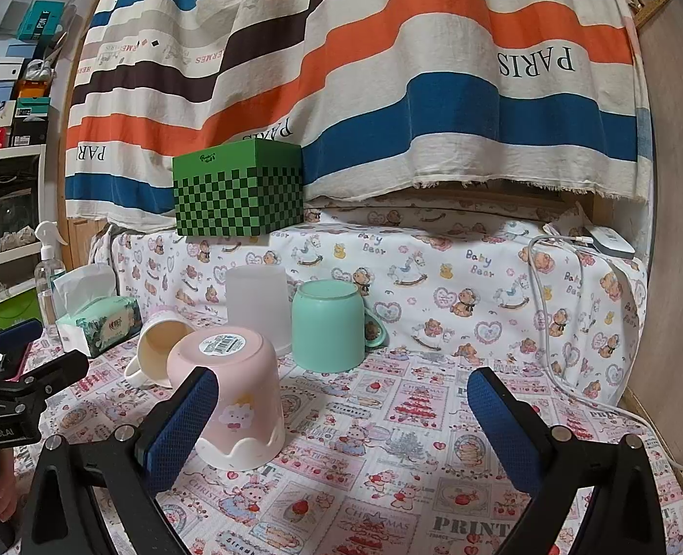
- For this image, determine the depth of point (503, 309). Report lengths in cm. Digits only.
= 32.2
- What's the spatial distance between point (317, 103) and point (403, 199) (cm)? Digits only.
= 20.2
- Which one's further back, point (317, 103) or point (569, 442)?
= point (317, 103)
- is point (537, 100) further away than 60 cm from cam
Reply YES or NO.
= NO
- Does point (106, 395) appear deeper in the image than point (253, 79)? Reply YES or NO.
= NO
